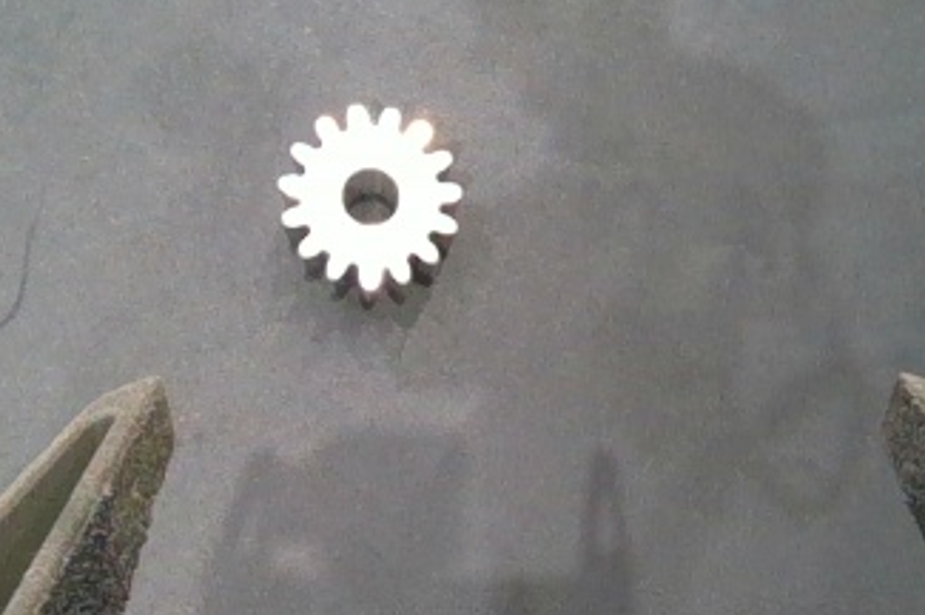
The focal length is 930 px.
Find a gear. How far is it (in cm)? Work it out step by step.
Position in the image: (368, 223)
Endpoints: (293, 158), (448, 236)
Size in the image = √((448 - 293)² + (236 - 158)²) = 174 px
Real size ≈ 4.8 cm
Depth = focal length · real size / size in the image = 930 · 4.8 / 174 = 25.7 cm
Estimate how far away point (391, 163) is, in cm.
25.7
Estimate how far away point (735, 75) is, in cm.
29.2
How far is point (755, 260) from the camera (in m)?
0.293
